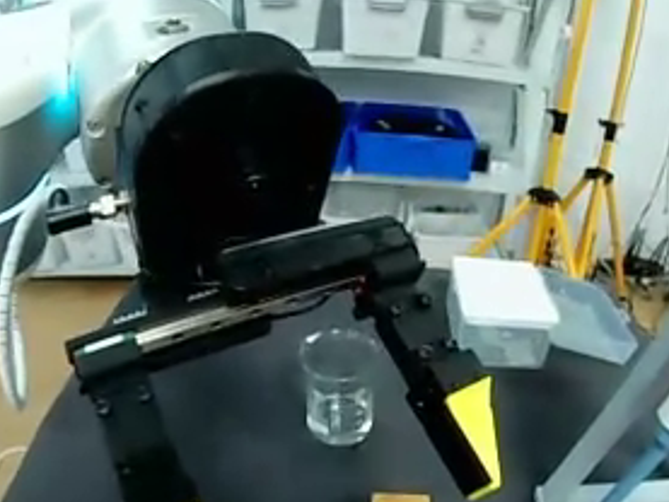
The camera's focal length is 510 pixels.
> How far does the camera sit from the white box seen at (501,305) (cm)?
~51.1 centimetres.
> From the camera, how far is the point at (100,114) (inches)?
~8.1 inches.
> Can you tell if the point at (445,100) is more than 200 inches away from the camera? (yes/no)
No.
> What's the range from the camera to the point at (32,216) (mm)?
~237 millimetres.
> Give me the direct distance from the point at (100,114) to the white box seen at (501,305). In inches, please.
~16.9 inches.
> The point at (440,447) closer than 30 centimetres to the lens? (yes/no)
Yes.
